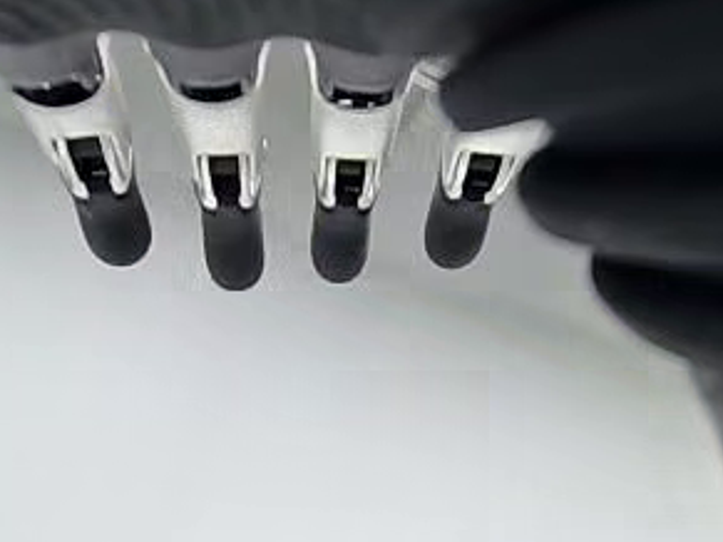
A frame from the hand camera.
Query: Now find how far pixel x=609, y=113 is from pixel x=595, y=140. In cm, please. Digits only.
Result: 0.4
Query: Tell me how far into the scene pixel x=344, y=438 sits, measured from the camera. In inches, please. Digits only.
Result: 47.1
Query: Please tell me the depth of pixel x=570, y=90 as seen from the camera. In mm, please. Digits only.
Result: 63
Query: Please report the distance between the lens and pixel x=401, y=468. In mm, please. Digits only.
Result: 1211
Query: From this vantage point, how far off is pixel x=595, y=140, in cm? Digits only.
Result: 6.5
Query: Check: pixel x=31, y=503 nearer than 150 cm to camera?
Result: yes
